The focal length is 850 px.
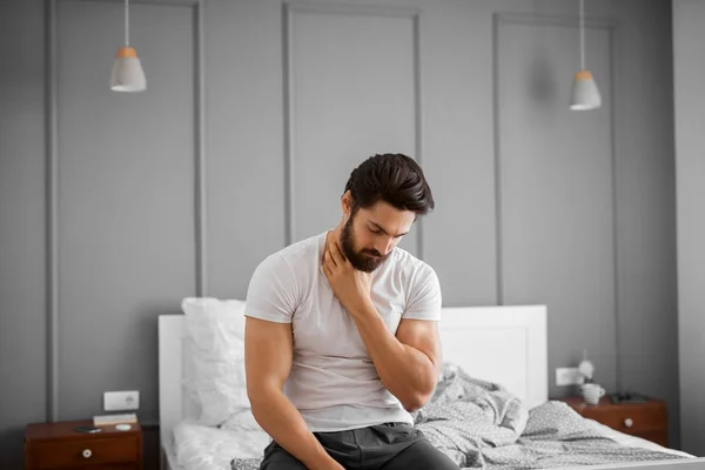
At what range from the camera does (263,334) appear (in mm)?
1960

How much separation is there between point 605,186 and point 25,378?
9.74ft

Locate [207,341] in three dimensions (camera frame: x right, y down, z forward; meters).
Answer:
(-0.61, 0.45, 3.57)

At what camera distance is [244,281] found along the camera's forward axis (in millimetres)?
3906

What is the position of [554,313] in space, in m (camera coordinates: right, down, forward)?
(1.03, 0.40, 4.36)

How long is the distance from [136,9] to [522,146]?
1.98 meters

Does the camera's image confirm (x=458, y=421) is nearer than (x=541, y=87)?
Yes

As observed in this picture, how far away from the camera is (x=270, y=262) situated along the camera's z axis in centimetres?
202

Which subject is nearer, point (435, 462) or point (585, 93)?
point (435, 462)

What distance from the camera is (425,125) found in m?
4.18

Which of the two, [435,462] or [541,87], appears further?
[541,87]

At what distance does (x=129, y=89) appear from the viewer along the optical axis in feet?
11.4

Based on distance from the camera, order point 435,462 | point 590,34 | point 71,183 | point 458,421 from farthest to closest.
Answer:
point 590,34, point 71,183, point 458,421, point 435,462

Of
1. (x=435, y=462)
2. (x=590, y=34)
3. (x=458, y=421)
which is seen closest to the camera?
(x=435, y=462)

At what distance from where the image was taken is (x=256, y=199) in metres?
3.93

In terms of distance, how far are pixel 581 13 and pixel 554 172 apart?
83cm

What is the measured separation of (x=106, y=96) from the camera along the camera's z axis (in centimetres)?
375

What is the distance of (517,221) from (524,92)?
25.9 inches

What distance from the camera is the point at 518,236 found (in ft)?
14.1

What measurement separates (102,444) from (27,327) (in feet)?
2.16

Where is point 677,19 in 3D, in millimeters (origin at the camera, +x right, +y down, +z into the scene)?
(1625, -1078, 4246)

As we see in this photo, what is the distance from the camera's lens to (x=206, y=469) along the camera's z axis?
2801mm

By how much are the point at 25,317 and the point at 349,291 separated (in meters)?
2.20
